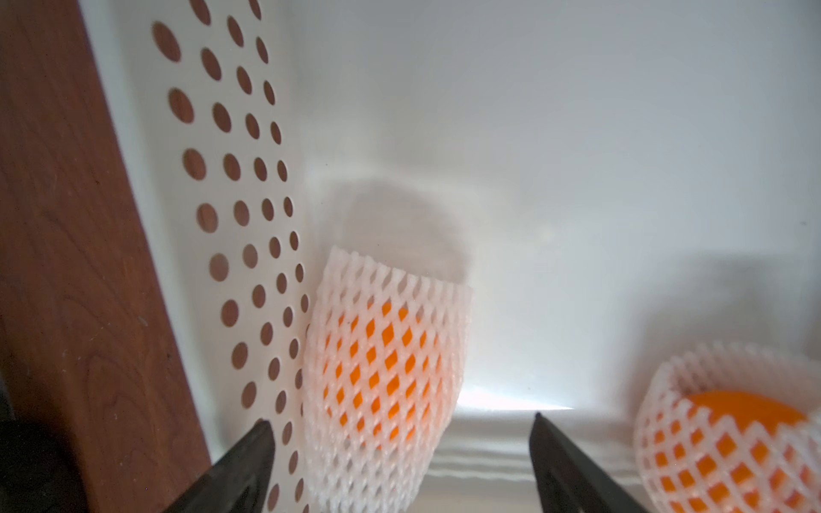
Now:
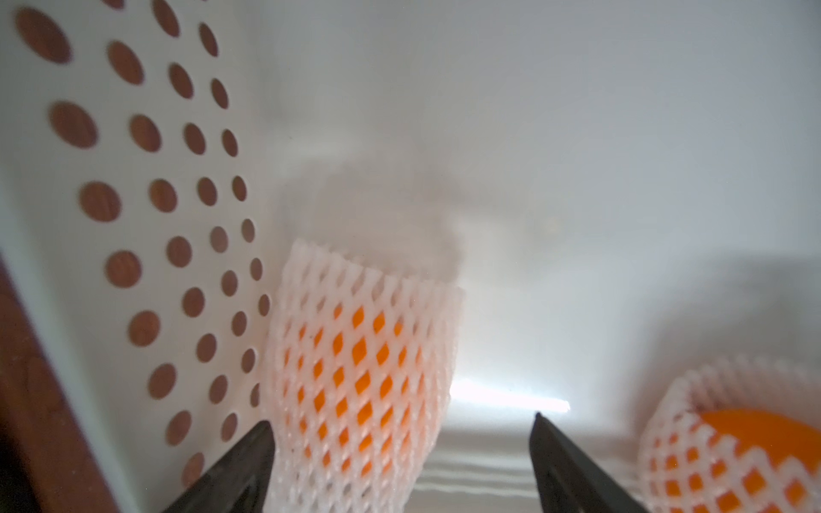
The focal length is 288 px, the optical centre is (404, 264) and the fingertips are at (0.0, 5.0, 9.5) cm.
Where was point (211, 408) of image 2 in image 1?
[270, 385]
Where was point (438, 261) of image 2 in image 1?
[449, 264]
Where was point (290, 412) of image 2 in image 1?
[328, 385]
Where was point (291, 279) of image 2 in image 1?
[332, 279]
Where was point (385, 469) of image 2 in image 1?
[409, 434]
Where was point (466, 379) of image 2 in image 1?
[476, 370]
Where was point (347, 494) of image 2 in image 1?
[377, 456]
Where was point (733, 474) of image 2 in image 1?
[708, 440]
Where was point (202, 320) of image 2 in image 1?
[263, 312]
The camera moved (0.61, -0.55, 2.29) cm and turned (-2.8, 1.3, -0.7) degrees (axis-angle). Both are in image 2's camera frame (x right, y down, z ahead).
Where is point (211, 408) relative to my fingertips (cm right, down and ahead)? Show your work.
Match in image 1: (270, 385)
Lens distortion: small
Corrected for the turn = (270, 385) rotated by (2.8, -1.3, 0.7) degrees = (263, 368)
Parallax in x = 263 − 211 = 52 px
Pixels from centre = 263 − 404 = -141 px
Depth = (focal length × move right − pixels from centre × move ahead) / parallax = (288 × 0.61 − (-141) × 2.29) / 52 = (175.68 − (-322.89)) / 52 = 498.57 / 52 = 9.6 cm
Right of the camera ≈ -6.4 cm
Down from the camera ≈ 4.5 cm
From the fingertips = (right, down, depth) − fingertips = (-6.4, 4.5, 9.6) − (0.0, 5.0, 9.5) = (-6.4, -0.5, 0.1) cm
Is that point where the fingertips would close? no
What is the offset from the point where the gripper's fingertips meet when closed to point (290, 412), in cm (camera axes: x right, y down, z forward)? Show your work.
Match in image 1: (328, 385)
Lens distortion: small
Corrected for the turn = (328, 385) rotated by (2.8, -1.3, 0.7) degrees = (321, 369)
Parallax in y = 369 − 412 = -43 px
Pixels from centre = 369 − 264 = 105 px
Depth = (focal length × move down − pixels from centre × move ahead) / parallax = (288 × (-0.55) − 105 × 2.29) / (-43) = (-158.4 − 240.45) / (-43) = -398.85 / (-43) = 9.3 cm
Right of the camera ≈ -3.7 cm
Down from the camera ≈ 4.4 cm
From the fingertips = (right, down, depth) − fingertips = (-3.7, 4.4, 9.3) − (0.0, 5.0, 9.5) = (-3.7, -0.6, -0.2) cm
Is that point where the fingertips would close? maybe
